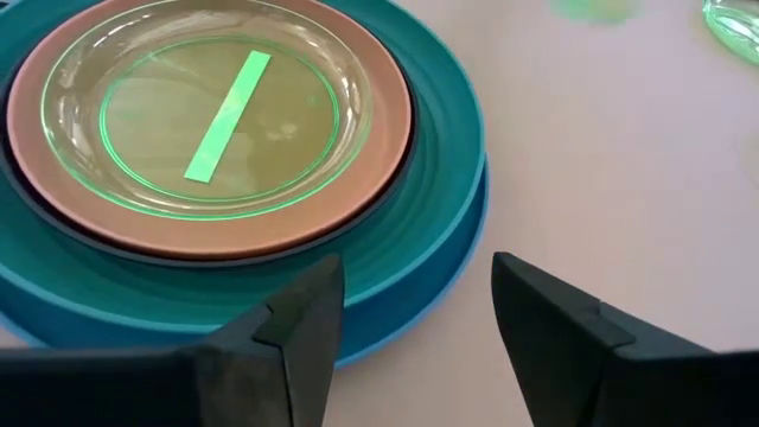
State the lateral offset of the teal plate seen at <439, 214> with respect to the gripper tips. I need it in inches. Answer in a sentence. The left/right gap between the gripper fingers and the teal plate seen at <439, 214> measures 0.7 inches to the right.
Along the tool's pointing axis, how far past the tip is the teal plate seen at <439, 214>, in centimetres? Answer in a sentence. The teal plate seen at <439, 214> lies ahead of the gripper tips, along the gripper axis, by 8.3 centimetres.
